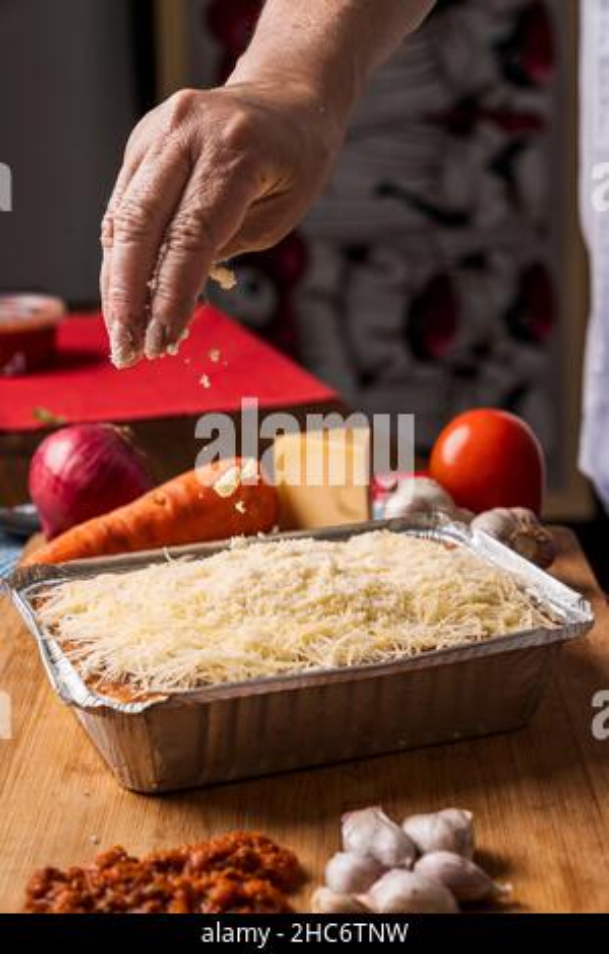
Quick check: the red onion wider than 0.12 meters? Answer: no
Taking depth into account, what's the distance between the red tomato at <490, 461> and the carrot at <171, 518>? Answer: 0.2 meters
